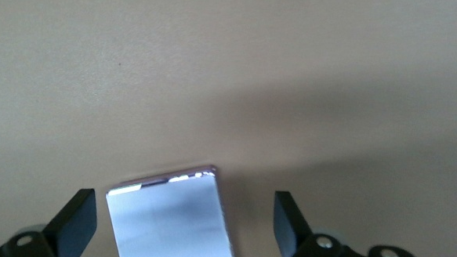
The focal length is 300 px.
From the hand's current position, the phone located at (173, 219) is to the left.
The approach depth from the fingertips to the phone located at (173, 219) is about 4 cm.
